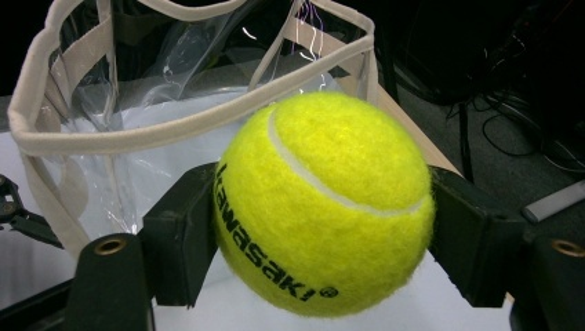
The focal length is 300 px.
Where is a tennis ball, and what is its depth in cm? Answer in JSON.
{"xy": [323, 203], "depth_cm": 6.7}
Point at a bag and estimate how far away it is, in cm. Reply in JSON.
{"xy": [151, 72], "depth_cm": 30.0}
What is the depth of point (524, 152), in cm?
140.1
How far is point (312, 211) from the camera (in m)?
0.067
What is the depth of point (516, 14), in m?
1.386
